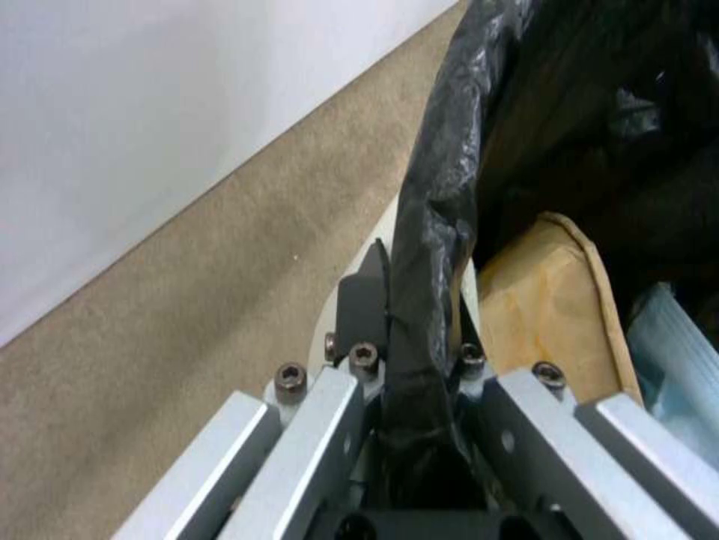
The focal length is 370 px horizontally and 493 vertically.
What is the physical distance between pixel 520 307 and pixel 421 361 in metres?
0.139

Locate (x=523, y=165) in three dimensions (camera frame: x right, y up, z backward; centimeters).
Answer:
(8.5, 3.9, -18.8)

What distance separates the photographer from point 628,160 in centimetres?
18.3

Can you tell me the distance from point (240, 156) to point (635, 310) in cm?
45.6

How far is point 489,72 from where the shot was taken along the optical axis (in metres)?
0.118

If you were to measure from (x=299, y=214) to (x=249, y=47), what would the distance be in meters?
0.187

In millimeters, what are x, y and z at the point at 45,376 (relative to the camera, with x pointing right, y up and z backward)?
(-340, -90, -396)

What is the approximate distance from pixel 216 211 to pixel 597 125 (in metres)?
0.447

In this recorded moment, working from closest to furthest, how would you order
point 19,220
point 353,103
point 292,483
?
point 292,483
point 19,220
point 353,103

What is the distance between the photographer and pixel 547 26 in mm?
140

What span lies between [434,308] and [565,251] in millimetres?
139

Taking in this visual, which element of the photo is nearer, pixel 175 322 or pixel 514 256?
pixel 514 256

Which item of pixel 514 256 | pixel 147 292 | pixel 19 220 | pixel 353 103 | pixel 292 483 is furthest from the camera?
pixel 353 103

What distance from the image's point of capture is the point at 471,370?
96 millimetres

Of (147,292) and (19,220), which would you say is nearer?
(19,220)

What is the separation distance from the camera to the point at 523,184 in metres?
0.202

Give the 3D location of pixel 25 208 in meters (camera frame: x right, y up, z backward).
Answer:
(-0.295, 0.039, -0.324)

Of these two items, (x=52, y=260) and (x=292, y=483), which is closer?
(x=292, y=483)

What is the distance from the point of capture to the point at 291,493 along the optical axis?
64 mm

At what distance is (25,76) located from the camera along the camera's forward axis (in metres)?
0.269

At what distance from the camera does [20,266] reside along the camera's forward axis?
1.153ft

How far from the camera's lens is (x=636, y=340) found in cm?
19.8

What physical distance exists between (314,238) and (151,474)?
299 millimetres
